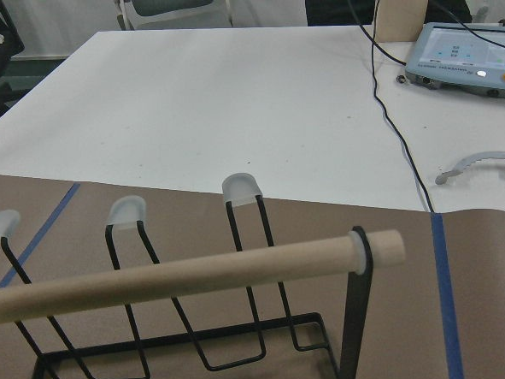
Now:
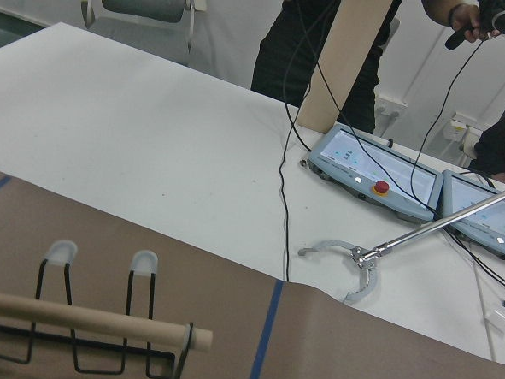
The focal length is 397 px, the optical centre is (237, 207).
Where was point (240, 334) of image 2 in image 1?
[406, 293]
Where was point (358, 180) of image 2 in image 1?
[481, 73]
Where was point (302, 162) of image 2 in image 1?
[400, 78]
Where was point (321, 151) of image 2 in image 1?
[420, 57]
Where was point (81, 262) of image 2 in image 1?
[179, 249]
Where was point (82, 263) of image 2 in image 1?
[180, 249]
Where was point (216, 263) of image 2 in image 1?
[341, 212]
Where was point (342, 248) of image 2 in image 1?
[492, 160]
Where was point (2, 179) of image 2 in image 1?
[71, 188]
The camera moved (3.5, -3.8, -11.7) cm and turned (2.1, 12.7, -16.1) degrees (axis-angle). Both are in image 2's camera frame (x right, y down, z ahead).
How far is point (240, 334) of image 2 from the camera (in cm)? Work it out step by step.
Same point in image 1: (406, 293)
Lens distortion: small
Corrected for the turn = (406, 293) rotated by (-2.1, -12.7, 16.1) degrees = (282, 332)
Parallax in x = 282 − 240 = 42 px
Pixels from centre = 282 − 237 = 45 px
Depth = (focal length × move right − pixels from centre × move ahead) ÷ parallax = (397 × 3.5 − 45 × (-11.7)) ÷ 42 = (1389.5 − (-526.5)) ÷ 42 = 1916 ÷ 42 = 45.6 cm
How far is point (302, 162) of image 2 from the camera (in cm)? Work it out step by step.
Same point in image 1: (400, 78)
Lens distortion: small
Corrected for the turn = (400, 78) rotated by (-2.1, -12.7, 16.1) degrees = (329, 137)
Parallax in x = 329 − 302 = 27 px
Pixels from centre = 329 − 237 = 92 px
Depth = (focal length × move right − pixels from centre × move ahead) ÷ parallax = (397 × 3.5 − 92 × (-11.7)) ÷ 27 = (1389.5 − (-1076.4)) ÷ 27 = 2465.9 ÷ 27 = 91.3 cm
